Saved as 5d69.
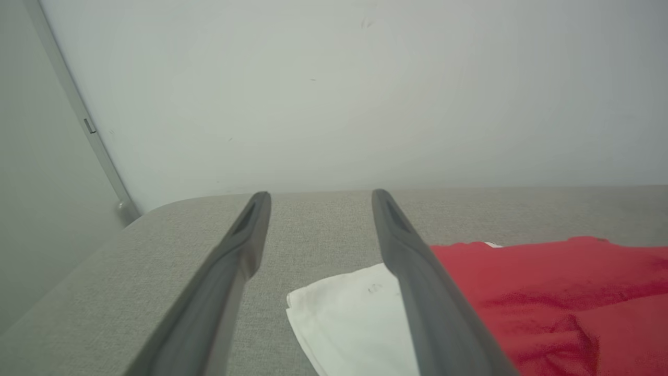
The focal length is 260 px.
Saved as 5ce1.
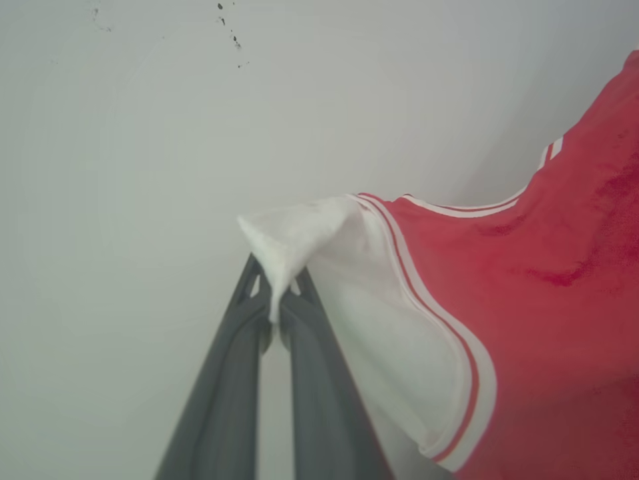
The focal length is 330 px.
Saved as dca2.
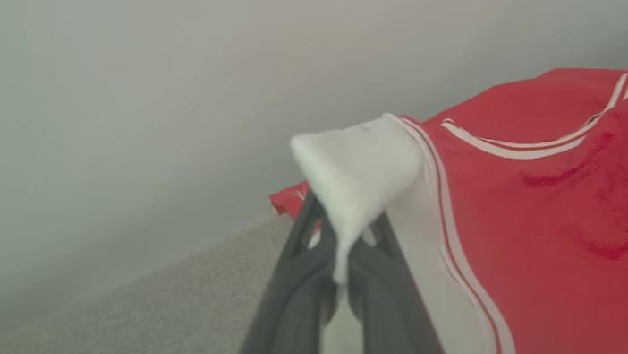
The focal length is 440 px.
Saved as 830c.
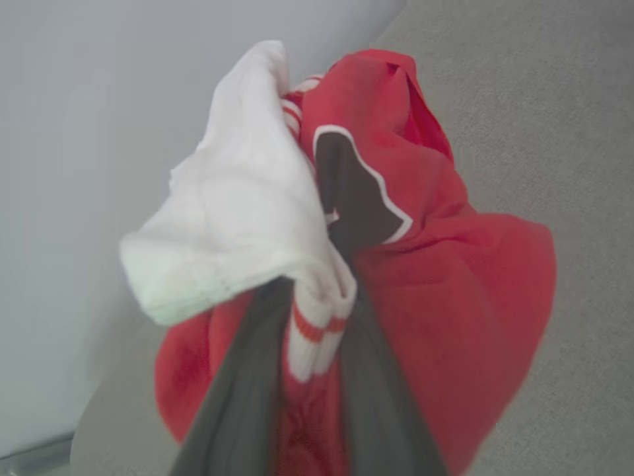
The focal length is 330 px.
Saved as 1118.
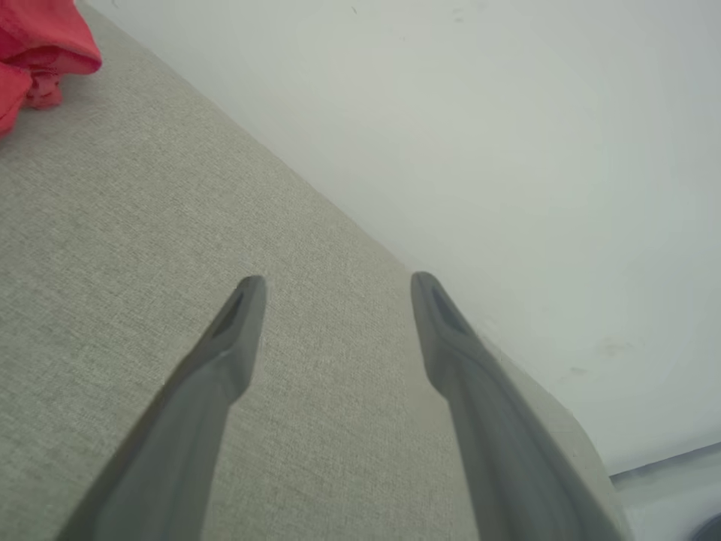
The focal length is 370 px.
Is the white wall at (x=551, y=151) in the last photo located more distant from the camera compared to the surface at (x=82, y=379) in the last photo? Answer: yep
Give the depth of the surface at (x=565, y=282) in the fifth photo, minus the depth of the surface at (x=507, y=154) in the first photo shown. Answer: 6.9 inches
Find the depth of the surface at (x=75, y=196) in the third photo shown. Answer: ~16.5 inches
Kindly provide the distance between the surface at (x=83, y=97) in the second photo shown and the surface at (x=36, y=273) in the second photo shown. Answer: ~6.7 inches
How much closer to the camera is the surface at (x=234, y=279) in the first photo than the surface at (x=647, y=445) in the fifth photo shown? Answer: 38.2 inches
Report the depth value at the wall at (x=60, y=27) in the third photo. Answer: ~12.8 inches
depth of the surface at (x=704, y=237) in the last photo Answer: ~25.6 inches
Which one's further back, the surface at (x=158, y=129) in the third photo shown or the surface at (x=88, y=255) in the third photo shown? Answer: the surface at (x=88, y=255) in the third photo shown
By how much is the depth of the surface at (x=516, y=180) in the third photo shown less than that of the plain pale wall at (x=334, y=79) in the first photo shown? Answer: 8.8 inches
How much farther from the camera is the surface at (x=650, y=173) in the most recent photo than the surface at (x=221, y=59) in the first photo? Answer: 3.3 inches
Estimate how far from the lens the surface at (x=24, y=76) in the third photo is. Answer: ~13.4 inches
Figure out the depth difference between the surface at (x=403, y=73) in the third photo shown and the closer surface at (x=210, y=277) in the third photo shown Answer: ~6.0 inches
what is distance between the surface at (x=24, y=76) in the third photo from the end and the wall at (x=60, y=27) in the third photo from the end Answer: ~1.9 inches
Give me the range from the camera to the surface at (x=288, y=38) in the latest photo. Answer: ~20.0 inches
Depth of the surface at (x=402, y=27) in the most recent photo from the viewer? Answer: ~19.4 inches
